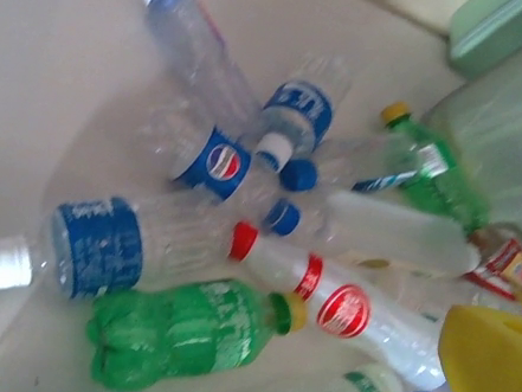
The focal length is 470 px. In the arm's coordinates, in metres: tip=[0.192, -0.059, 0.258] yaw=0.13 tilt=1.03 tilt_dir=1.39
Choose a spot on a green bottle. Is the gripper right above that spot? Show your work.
Green bottle: at (187, 331)
Where the gripper would land: (28, 388)
Gap right in the image ≈ 0.083 m
Gap up in the image ≈ 0.033 m
Image right, in the arm's axes = (cos(yaw), sin(yaw)) = (cos(0.13), sin(0.13)) = (0.992, 0.130)
Image up, in the arm's axes = (-sin(yaw), cos(yaw)) = (-0.130, 0.992)
Move = gap right · image right + gap up · image up = 0.083 · (0.992, 0.130) + 0.033 · (-0.130, 0.992) = (0.078, 0.044) m
Target = tip + move = (0.192, -0.059) + (0.078, 0.044) = (0.270, -0.015) m
Length of the move = √(0.078² + 0.044²) = 0.090 m
Lined up (within 0.02 m)? 0.090 ≥ 0.02, so no
